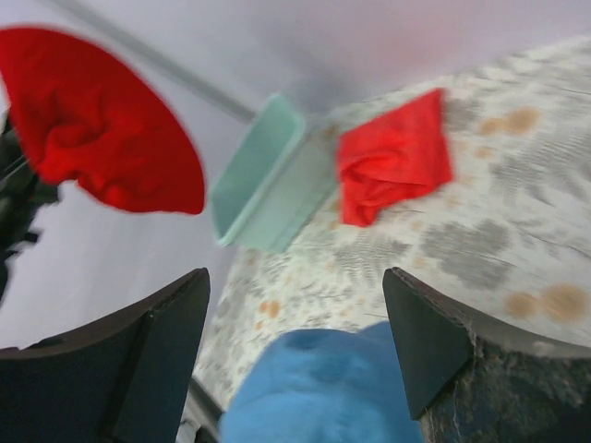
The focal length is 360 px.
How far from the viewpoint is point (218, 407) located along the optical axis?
765mm

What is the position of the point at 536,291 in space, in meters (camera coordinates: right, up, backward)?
(0.253, -0.070, -0.381)

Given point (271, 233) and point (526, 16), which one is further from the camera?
point (271, 233)

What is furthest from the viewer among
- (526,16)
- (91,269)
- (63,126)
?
(91,269)

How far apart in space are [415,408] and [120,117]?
41.4 cm

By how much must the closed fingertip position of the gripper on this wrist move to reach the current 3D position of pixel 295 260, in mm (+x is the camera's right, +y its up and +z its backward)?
(-5, -53, -587)

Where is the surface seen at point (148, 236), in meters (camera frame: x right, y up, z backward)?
(-0.367, -0.027, -0.879)

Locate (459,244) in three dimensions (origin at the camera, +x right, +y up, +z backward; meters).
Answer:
(0.209, -0.024, -0.470)

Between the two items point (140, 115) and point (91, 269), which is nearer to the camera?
point (140, 115)

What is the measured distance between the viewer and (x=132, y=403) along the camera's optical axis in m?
0.081

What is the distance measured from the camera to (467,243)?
1.512 feet

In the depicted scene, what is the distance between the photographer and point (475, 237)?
456 mm

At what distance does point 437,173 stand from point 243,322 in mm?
524

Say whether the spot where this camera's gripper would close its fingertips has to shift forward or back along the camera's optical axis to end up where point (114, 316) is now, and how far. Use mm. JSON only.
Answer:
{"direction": "back", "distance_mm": 55}

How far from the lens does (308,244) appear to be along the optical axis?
722 mm

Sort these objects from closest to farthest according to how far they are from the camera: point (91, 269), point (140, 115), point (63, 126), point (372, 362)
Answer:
point (372, 362), point (63, 126), point (140, 115), point (91, 269)

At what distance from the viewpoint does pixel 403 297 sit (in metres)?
0.123

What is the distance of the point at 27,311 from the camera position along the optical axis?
2.495 ft

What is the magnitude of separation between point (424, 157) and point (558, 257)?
0.218 m

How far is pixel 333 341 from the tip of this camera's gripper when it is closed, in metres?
0.152

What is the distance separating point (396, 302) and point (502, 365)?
2.72 inches

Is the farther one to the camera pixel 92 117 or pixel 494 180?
pixel 494 180

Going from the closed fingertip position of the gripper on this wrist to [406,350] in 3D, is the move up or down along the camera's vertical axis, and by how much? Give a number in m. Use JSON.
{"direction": "down", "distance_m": 0.023}

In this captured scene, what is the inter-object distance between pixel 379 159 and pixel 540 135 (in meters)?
0.222

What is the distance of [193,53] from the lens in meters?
0.791

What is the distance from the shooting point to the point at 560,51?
1.493ft

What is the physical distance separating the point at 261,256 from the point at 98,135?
502 millimetres
